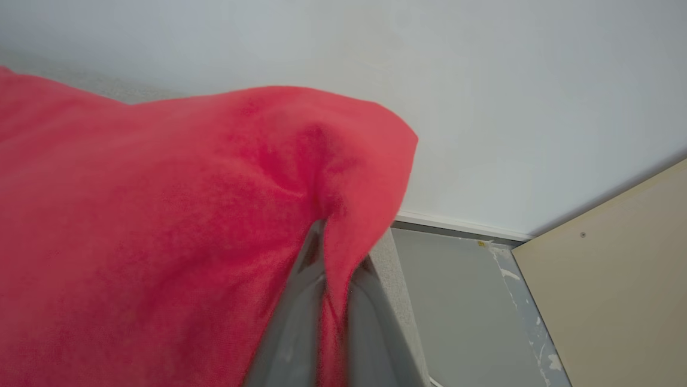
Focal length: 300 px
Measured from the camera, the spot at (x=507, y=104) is 0.467 meters away.
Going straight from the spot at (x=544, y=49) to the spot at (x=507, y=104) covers 0.086 meters.
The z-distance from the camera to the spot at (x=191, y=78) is 0.374 meters.
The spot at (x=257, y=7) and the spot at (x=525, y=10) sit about 0.314 meters from each other.
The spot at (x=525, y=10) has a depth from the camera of 0.363 meters.
